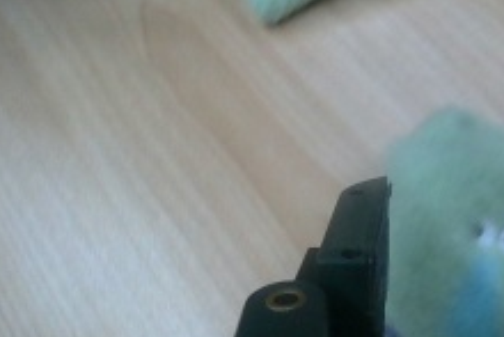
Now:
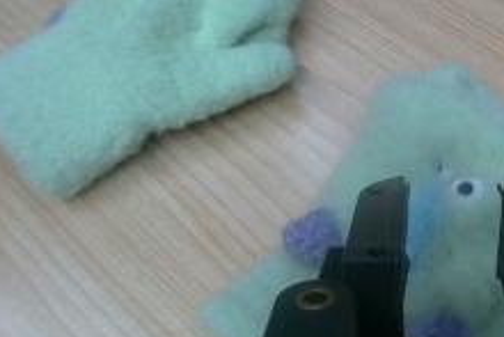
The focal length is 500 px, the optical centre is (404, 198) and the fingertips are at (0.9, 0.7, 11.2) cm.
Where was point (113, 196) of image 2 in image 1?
[306, 28]
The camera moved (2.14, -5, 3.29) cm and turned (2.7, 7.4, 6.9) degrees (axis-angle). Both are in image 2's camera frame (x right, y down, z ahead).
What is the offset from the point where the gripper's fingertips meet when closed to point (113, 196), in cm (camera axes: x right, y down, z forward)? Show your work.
Same point in image 1: (306, 28)
Lens distortion: small
With the camera's turn undone = (306, 28) rotated by (-2.7, -7.4, -6.9) degrees = (220, 65)
Parallax in y = 65 − 196 = -131 px
Pixels from centre = 65 − 198 = -133 px
Depth = (focal length × move down − pixels from centre × move ahead) / parallax = (500 × (-5) − (-133) × 3.29) / (-131) = (-2500 − (-437.57)) / (-131) = -2062.43 / (-131) = 15.7 cm
Right of the camera = (x − centre x) × depth / focal length = (113 − 404) × 15.7 / 500 = -9.1 cm
Down from the camera = (y − centre y) × depth / focal length = (196 − 198) × 15.7 / 500 = -0.1 cm
From the fingertips = (right, down, depth) − fingertips = (-9.1, -0.1, 15.7) − (0.9, 0.7, 11.2) = (-10.0, -0.8, 4.5) cm
Between the fingers? no
